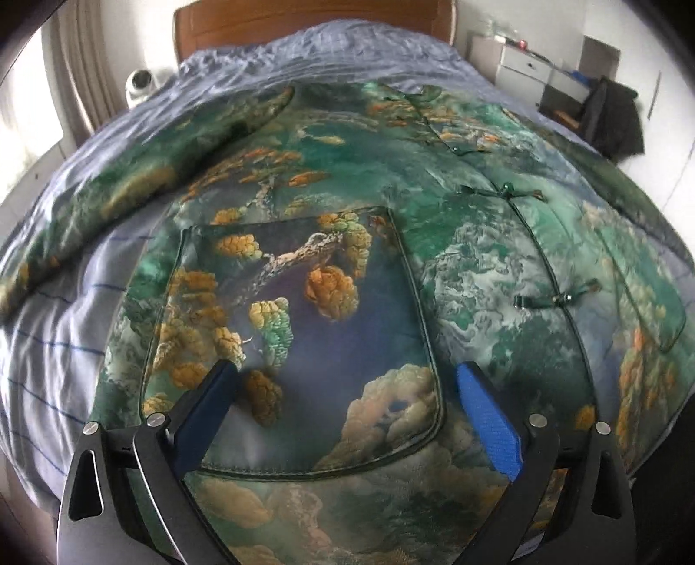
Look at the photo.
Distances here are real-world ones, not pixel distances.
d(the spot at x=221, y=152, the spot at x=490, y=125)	15.0 inches.
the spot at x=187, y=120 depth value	12.1 inches.
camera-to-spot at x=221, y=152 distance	9.3 inches.
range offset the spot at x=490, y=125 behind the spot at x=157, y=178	4.6 inches.
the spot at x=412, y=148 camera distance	8.6 inches.
